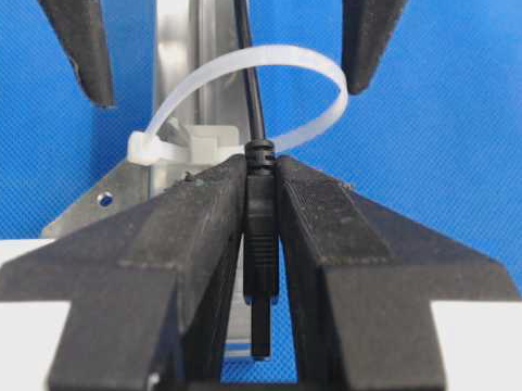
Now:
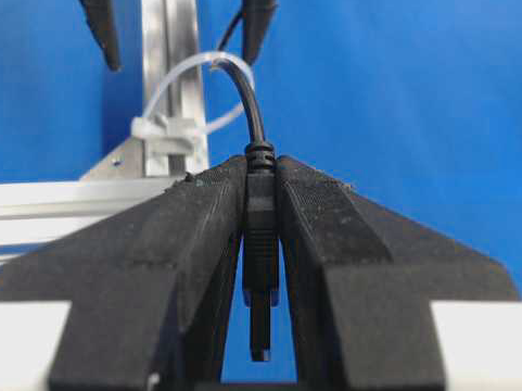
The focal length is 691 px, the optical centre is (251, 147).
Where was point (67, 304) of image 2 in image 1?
on the gripper
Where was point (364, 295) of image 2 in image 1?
on the gripper
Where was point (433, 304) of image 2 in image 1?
on the gripper
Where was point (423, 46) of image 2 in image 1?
out of view
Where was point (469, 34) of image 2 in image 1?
out of view
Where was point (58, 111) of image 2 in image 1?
[28, 91]
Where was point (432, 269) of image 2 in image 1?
on the gripper
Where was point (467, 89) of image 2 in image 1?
out of view
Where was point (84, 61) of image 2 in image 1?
hidden
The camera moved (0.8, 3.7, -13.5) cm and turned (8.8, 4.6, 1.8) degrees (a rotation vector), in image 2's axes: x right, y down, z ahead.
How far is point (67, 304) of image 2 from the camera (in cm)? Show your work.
In image 1: it moves with the camera, so can't triangulate
Estimated depth ~ 6.8 cm
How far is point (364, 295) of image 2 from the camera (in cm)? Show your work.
In image 1: it moves with the camera, so can't triangulate
Estimated depth ~ 6.9 cm
